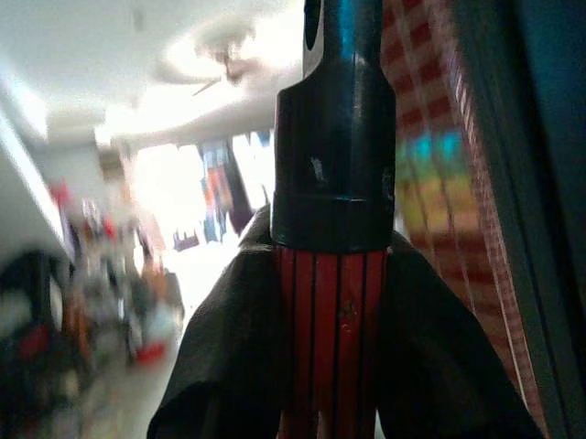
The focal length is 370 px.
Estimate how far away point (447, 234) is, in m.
0.537
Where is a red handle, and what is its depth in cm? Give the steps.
Position in the image: (330, 290)
Opposite edges: (289, 342), (375, 342)
Apparent span = 375 − 289 = 86 px
Actual span ≈ 1.6 cm
Depth = focal length × actual span / apparent span = 370 × 1.6 / 86 = 6.9 cm
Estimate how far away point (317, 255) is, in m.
0.063
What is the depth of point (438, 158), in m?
0.512
